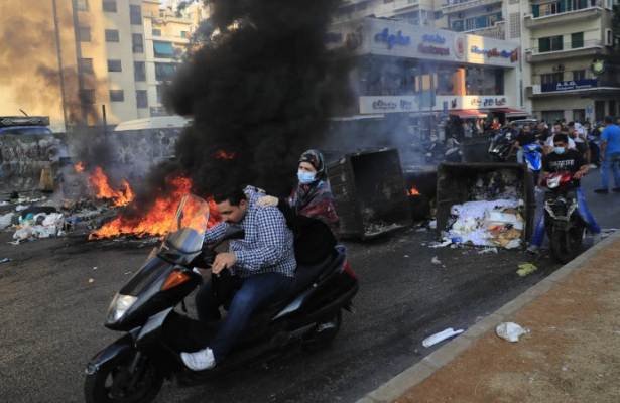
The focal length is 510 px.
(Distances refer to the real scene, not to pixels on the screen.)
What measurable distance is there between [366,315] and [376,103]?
811 inches

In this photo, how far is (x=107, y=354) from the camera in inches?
114

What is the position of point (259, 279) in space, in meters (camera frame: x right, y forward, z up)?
(-0.33, 3.31, -0.51)

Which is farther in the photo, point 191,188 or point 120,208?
point 120,208

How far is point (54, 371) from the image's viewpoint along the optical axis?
381 centimetres

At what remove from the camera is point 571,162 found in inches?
244

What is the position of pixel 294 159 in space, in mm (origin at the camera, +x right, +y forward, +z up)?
(-313, 10570, 865)

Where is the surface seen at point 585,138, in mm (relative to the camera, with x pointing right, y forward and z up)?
(8700, 16156, 1992)

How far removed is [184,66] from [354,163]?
18.7 feet

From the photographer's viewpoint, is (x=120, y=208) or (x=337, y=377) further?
(x=120, y=208)

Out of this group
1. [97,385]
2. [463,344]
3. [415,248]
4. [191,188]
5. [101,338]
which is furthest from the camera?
[191,188]

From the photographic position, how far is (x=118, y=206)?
500 inches

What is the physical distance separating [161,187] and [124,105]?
30431mm

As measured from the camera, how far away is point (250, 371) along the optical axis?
3639 mm

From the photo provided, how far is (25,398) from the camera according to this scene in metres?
3.42

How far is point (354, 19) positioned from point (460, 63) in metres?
23.0

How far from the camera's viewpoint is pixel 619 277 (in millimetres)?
4734

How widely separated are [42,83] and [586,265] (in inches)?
941

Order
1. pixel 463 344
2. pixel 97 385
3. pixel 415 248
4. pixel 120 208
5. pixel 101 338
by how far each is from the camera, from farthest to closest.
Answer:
pixel 120 208 → pixel 415 248 → pixel 101 338 → pixel 463 344 → pixel 97 385

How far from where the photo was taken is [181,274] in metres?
3.05

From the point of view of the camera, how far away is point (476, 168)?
7.20m

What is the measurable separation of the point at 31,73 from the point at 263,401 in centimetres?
2324
